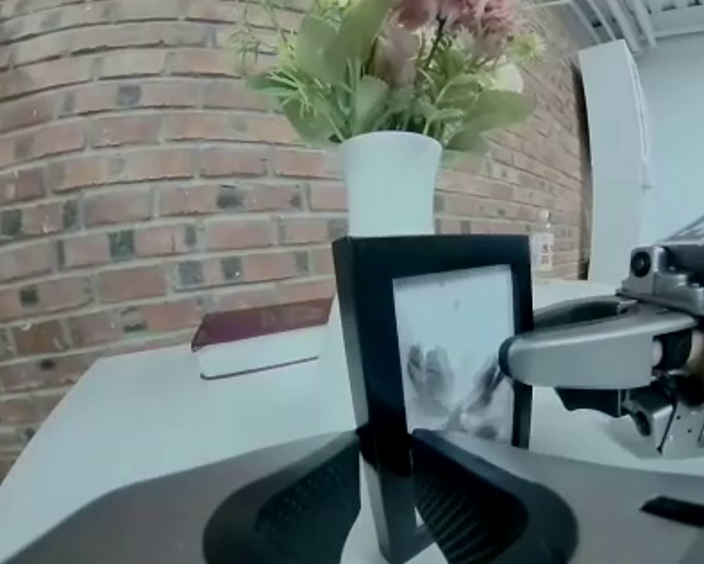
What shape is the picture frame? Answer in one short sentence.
The picture frame is rectangular.
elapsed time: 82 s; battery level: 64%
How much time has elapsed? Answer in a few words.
82 seconds
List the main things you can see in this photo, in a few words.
Picture frame, vase of flowers, book, table, brick wall, robot grippers
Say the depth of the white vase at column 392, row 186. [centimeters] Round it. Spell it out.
thirteen centimetres
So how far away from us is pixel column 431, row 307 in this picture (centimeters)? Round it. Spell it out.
eleven centimetres
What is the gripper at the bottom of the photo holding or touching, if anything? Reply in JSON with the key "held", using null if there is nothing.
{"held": "black picture frame"}
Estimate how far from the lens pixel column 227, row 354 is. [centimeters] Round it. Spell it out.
thirty centimetres
